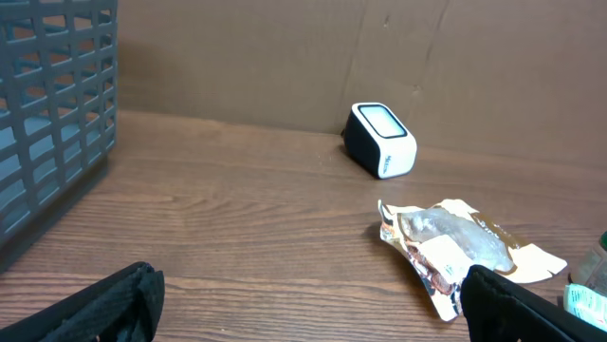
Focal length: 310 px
> which way to nudge the arm for the grey lattice basket located at [58, 33], left or right
A. right
B. left
B
> In the gripper's camera frame: up or down to point at the grey lattice basket located at [58, 33]?
A. down
B. up
B
